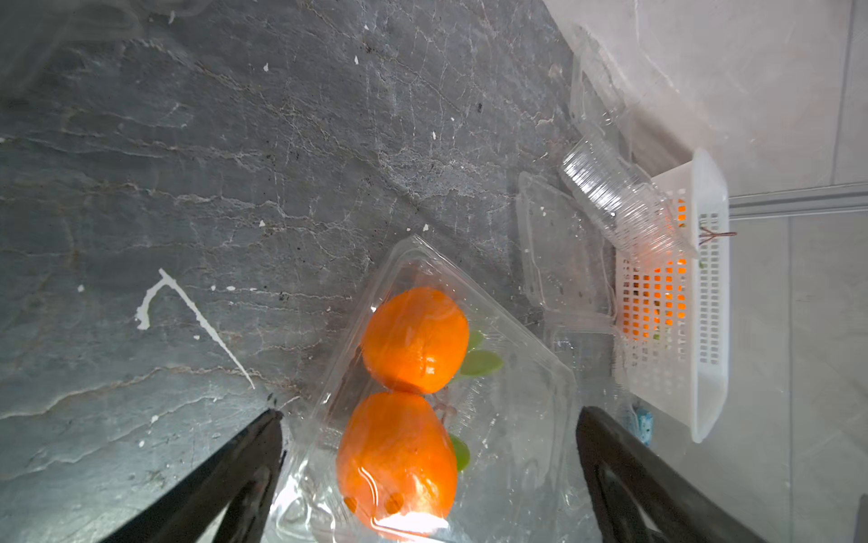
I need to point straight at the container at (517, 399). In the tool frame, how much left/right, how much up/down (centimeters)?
It's 8.7 cm right and 17.0 cm down in the gripper's frame.
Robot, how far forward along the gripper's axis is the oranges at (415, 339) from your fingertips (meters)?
The oranges at (415, 339) is 0.059 m ahead.
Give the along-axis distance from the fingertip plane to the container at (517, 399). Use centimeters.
Roughly 15.4 cm ahead of the tips.
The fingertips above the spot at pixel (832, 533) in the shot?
Yes.
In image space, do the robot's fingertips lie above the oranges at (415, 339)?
No.
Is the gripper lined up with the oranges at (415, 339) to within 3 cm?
yes
